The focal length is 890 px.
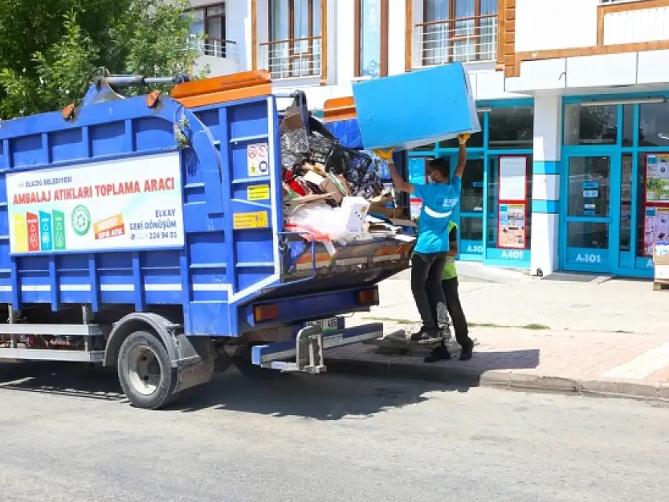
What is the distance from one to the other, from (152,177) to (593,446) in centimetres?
420

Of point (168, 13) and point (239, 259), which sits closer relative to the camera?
point (239, 259)

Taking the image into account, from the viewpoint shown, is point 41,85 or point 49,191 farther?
point 41,85

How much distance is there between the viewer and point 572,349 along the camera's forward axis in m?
9.59

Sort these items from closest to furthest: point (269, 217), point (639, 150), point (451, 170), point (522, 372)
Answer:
1. point (269, 217)
2. point (522, 372)
3. point (639, 150)
4. point (451, 170)

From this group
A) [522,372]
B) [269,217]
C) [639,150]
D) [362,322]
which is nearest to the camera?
[269,217]

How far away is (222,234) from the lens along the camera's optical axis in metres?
7.29

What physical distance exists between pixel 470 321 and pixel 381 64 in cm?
917

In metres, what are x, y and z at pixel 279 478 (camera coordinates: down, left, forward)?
(1.45, 0.35, 5.68)

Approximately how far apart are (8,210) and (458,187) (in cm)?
445

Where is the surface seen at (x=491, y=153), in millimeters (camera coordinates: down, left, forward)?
(-2022, -3259, 18368)

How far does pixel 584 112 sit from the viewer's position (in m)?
16.6

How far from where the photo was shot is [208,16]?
75.8 feet

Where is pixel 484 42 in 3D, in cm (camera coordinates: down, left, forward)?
(-436, -314, 1845)

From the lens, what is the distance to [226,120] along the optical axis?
7.19 metres

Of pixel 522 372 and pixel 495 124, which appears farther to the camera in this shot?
pixel 495 124

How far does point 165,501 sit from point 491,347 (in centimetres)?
547

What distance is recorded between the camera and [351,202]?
729 centimetres

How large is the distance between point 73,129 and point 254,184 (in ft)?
7.29

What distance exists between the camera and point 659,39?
1447 centimetres

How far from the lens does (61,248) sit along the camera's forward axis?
8.41 meters

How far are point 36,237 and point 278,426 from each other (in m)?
3.22

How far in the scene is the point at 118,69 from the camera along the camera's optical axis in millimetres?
13025
